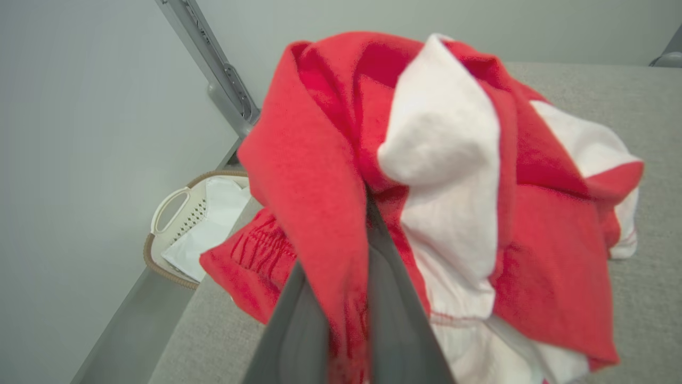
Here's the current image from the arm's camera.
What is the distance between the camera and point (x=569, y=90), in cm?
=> About 22.4 centimeters.
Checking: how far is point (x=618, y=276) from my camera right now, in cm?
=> Approximately 13.3 centimeters.
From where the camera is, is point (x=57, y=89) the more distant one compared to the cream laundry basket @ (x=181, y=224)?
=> Nope.
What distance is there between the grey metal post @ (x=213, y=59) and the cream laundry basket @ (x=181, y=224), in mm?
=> That's roughly 394 millimeters.
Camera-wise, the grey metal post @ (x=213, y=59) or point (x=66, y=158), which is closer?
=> Pretty sure it's point (x=66, y=158).
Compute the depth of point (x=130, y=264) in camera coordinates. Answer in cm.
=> 51.0 centimeters.
